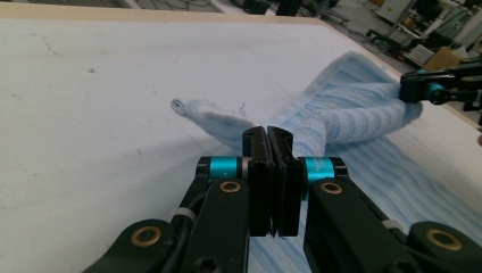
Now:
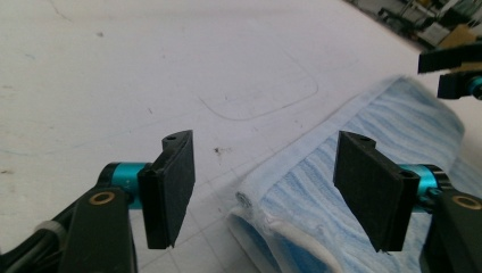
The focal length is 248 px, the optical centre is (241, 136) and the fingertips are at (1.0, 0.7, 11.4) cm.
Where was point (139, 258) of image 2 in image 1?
out of view
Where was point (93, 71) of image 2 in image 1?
[82, 110]
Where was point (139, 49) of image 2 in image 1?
[130, 85]
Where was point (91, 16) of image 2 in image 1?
[83, 52]
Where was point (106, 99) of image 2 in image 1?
[94, 141]
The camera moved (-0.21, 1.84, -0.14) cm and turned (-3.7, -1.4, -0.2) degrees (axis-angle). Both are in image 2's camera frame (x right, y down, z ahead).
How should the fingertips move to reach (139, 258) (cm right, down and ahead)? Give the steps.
Same point in image 1: out of view, so can't triangulate
Depth ≈ 12.0 cm
Right of the camera = (x - centre x) * depth / focal length = (139 - 241) * 12.0 / 248 = -4.9 cm
Down from the camera = (y - centre y) * depth / focal length = (258 - 136) * 12.0 / 248 = 5.9 cm
Offset = (right, down, depth) - fingertips = (-4.9, 5.9, 12.0) - (1.0, 0.7, 11.4) = (-5.9, 5.2, 0.6) cm
Would the fingertips close on that exact spot? no
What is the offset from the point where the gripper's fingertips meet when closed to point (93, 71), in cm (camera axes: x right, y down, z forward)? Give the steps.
Same point in image 1: (82, 110)
Lens distortion: small
Corrected for the turn = (82, 110) rotated by (3.7, 1.4, 0.2) degrees = (89, 94)
Shift in y = 94 - 71 = 23 px
Pixels from centre = 94 - 136 = -42 px
Depth = (focal length * move down - pixels from centre * move ahead) / shift = (248 * 1.84 - (-42) * (-0.14)) / 23 = (456.32 - 5.88) / 23 = 450.44 / 23 = 19.6 cm
Right of the camera = (x - centre x) * depth / focal length = (93 - 241) * 19.6 / 248 = -11.7 cm
Down from the camera = (y - centre y) * depth / focal length = (71 - 136) * 19.6 / 248 = -5.1 cm
Offset = (right, down, depth) - fingertips = (-11.7, -5.1, 19.6) - (1.0, 0.7, 11.4) = (-12.7, -5.8, 8.2) cm
Would the fingertips close on that exact spot? no
